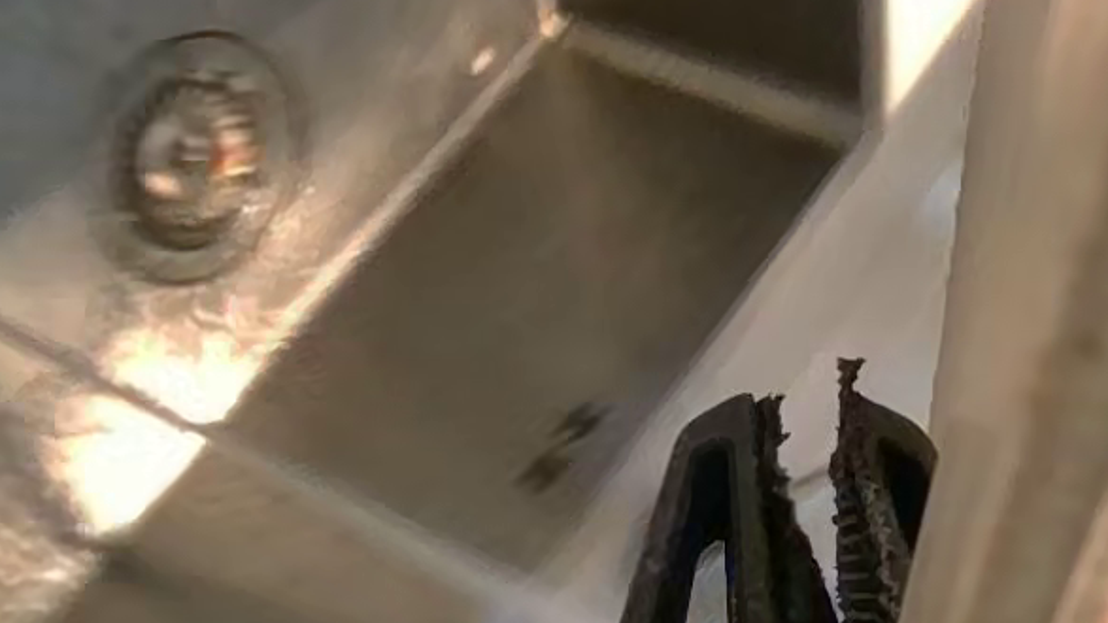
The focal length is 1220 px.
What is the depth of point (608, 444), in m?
0.600
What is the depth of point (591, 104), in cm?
69.8
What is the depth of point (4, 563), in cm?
54.3
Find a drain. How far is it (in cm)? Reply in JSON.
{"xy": [199, 168], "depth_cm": 55.2}
